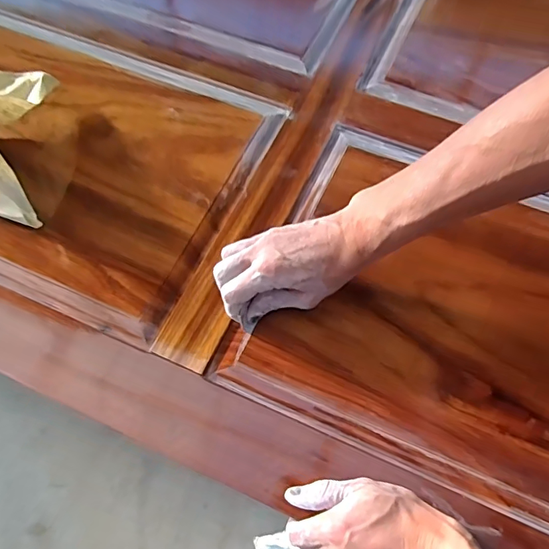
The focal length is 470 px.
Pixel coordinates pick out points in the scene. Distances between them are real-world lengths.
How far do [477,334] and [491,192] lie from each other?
16.2 cm

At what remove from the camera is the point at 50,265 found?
491mm

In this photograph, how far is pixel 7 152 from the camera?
566 mm

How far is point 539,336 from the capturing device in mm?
446

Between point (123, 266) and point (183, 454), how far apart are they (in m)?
0.205

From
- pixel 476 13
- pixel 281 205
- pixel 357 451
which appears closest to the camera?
pixel 357 451

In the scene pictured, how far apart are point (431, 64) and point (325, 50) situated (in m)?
0.132

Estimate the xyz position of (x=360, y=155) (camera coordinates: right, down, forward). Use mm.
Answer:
(97, -131, 554)

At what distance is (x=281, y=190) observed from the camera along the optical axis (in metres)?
0.540

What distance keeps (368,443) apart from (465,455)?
0.085 metres

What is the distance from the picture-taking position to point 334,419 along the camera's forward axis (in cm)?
41.7

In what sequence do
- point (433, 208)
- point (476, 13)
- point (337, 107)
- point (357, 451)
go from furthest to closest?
point (476, 13) → point (337, 107) → point (357, 451) → point (433, 208)

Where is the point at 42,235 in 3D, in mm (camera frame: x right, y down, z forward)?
(-249, -39, 508)

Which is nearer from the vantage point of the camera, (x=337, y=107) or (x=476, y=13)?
(x=337, y=107)

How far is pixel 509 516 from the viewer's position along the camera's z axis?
37.2cm

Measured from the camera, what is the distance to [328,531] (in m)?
0.343

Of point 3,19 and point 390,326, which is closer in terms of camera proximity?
point 390,326

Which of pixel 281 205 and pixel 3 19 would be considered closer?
pixel 281 205

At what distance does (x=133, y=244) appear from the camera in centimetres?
50.3

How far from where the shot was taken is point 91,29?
2.194 ft

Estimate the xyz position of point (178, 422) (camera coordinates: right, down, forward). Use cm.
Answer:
(-8.8, 13.8, 41.5)

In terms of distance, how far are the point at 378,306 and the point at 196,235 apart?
0.675 ft

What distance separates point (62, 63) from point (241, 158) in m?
0.279
